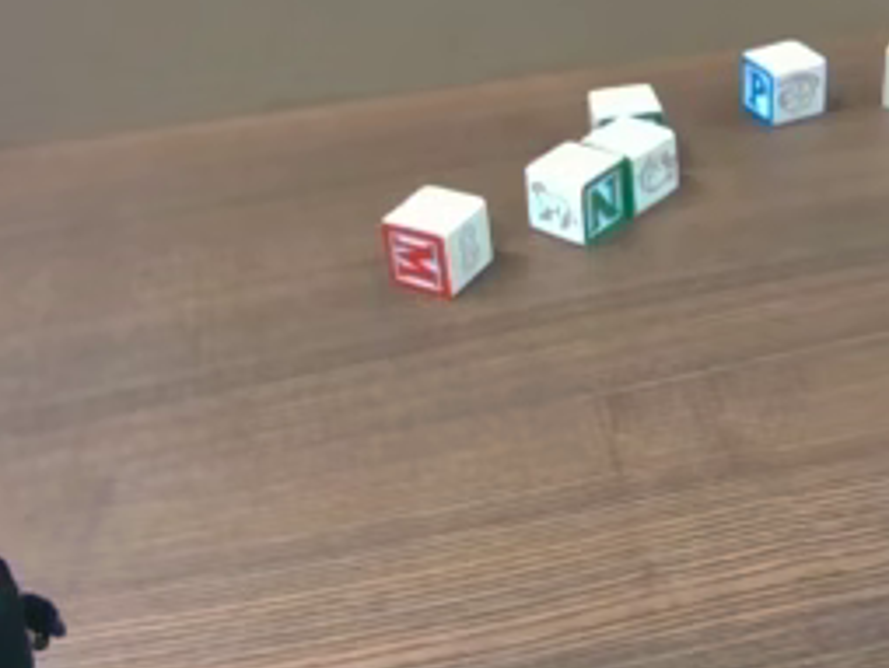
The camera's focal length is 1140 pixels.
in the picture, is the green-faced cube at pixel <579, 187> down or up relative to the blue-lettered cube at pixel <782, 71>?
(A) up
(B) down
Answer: (B) down
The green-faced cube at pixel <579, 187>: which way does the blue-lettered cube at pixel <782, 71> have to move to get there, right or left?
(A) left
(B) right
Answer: (A) left
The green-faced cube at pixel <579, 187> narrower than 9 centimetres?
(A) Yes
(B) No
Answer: (A) Yes
